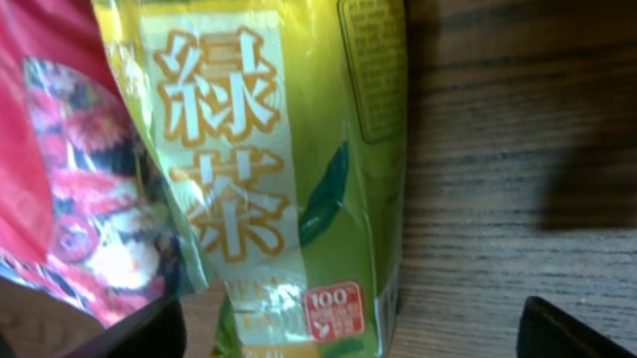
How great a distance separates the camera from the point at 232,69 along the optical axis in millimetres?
81

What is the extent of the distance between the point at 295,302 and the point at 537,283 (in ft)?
0.222

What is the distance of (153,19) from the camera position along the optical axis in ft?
0.263

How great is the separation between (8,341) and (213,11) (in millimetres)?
394

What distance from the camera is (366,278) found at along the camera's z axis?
0.093 metres

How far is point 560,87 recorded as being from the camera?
0.090m

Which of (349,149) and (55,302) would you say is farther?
(55,302)

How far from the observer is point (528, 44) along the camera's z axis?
89 millimetres

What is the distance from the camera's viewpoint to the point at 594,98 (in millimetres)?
88

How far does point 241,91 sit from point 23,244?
75mm

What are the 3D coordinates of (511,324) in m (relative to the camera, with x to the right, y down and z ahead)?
(0.057, 0.043, 0.123)

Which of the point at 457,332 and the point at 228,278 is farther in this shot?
the point at 457,332

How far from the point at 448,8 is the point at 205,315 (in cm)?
16.7

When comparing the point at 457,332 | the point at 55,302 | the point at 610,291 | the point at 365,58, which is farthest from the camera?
the point at 55,302

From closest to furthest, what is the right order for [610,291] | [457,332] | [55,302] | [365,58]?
1. [365,58]
2. [610,291]
3. [457,332]
4. [55,302]

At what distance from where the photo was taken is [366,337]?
0.099 metres

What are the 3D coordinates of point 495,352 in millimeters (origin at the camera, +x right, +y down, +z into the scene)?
(55, 54, 130)

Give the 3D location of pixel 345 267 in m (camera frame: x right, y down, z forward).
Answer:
(0.006, 0.019, 0.091)

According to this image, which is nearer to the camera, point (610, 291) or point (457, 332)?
point (610, 291)

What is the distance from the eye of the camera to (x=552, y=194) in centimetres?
10.1

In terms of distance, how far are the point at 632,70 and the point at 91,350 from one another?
113 mm

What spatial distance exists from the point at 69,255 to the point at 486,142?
0.341 feet

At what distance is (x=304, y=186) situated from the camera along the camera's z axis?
8.6cm
